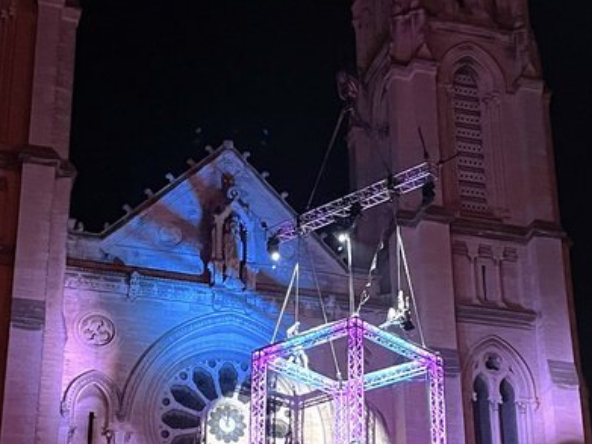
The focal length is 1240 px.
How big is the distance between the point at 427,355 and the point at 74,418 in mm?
7559

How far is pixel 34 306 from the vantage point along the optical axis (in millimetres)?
25605

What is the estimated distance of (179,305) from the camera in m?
27.8

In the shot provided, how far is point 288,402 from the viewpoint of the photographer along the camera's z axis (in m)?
26.2

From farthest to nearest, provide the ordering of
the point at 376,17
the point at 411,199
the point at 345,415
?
the point at 376,17 > the point at 411,199 > the point at 345,415

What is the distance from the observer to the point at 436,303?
2890 cm

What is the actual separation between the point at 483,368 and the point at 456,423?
7.61 ft

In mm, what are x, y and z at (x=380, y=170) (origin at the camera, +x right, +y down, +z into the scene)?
(2266, -1354, 33318)

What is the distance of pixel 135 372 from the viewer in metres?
26.7

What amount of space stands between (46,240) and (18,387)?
3.48m

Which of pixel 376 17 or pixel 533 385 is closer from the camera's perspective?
pixel 533 385

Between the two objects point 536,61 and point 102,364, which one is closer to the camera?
point 102,364

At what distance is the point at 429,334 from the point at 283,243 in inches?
166

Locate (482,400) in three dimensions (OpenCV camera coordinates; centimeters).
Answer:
(441, 424, 2906)

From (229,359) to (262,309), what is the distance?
1408 millimetres

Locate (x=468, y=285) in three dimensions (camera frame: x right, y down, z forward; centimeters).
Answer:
(422, 157, 3024)

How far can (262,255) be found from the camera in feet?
96.5

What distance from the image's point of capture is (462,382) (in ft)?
93.7

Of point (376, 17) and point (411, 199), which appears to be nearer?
point (411, 199)

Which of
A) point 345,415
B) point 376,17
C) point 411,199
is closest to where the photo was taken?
point 345,415

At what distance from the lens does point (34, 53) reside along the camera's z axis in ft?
94.9

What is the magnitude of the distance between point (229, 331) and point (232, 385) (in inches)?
49.4

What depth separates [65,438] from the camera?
25.5 m
